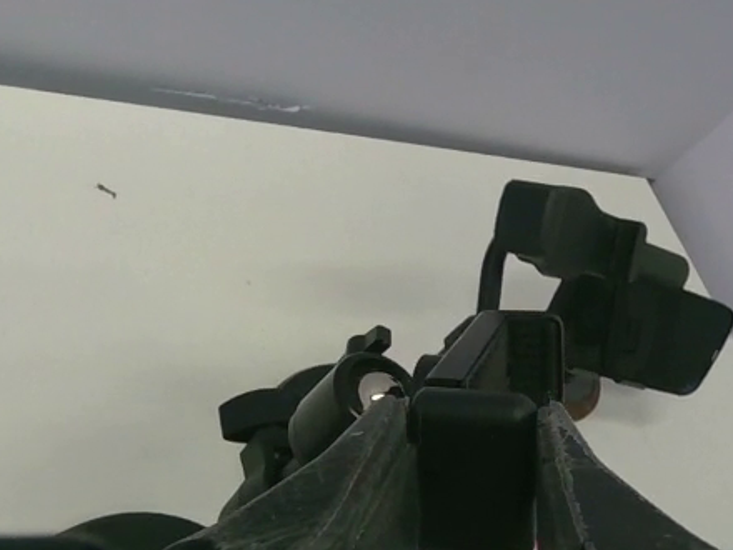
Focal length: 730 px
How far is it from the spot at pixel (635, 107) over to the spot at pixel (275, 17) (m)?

0.375 m

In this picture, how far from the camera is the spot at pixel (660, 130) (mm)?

739 mm

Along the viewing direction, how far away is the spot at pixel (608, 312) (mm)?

448 mm

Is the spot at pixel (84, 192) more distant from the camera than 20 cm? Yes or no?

Yes

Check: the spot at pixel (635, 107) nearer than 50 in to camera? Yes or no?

Yes

